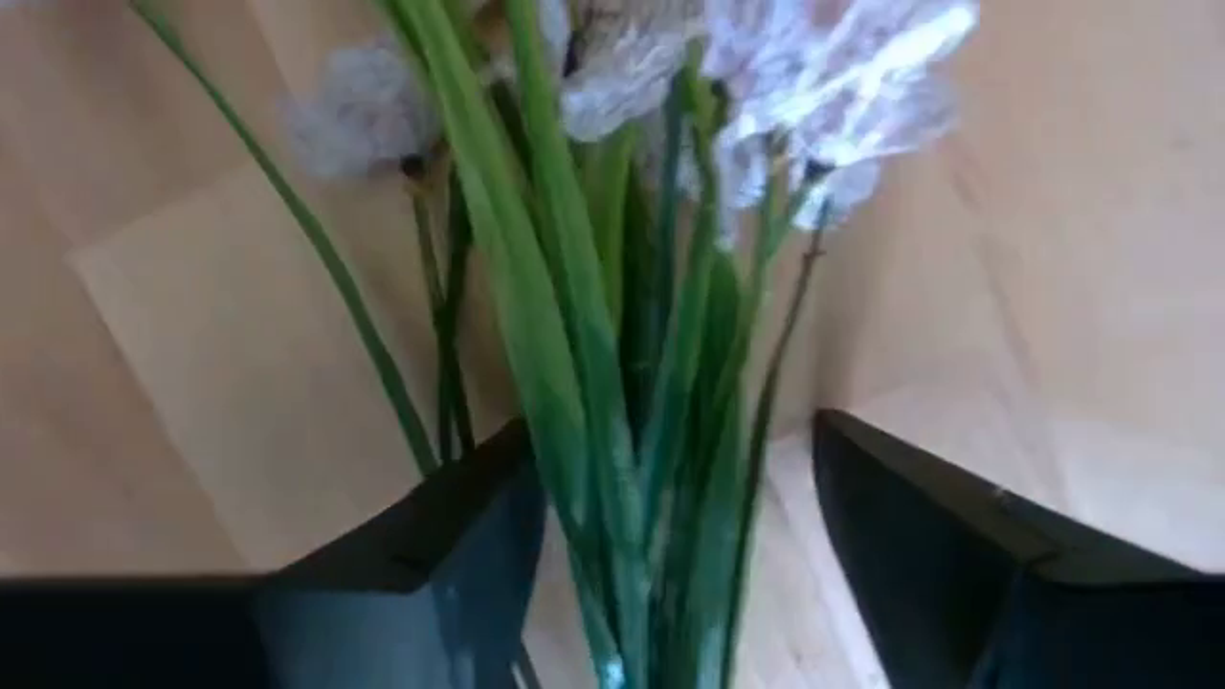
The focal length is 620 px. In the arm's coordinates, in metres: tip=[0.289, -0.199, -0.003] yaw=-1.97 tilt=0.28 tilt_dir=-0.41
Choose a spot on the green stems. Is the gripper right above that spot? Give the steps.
Green stems: pixel (632, 441)
Where the gripper would land: (671, 447)
Offset right in the picture ≈ -0.008 m
Offset up in the picture ≈ 0.005 m
Picture right, in the arm's axes = (cos(yaw), sin(yaw)) = (cos(-1.97), sin(-1.97)) = (-0.389, -0.921)
Picture up, in the arm's axes = (-sin(yaw), cos(yaw)) = (0.921, -0.389)
Move = offset right * picture right + offset up * picture up = -0.008 * (-0.389, -0.921) + 0.005 * (0.921, -0.389) = (0.008, 0.005) m
New position = tip + move = (0.289, -0.199) + (0.008, 0.005) = (0.297, -0.194) m
Distance to move = sqrt(0.008^2 + 0.005^2) = 0.009 m
Lined up (within 0.02 m)? 0.009 < 0.02, so yes
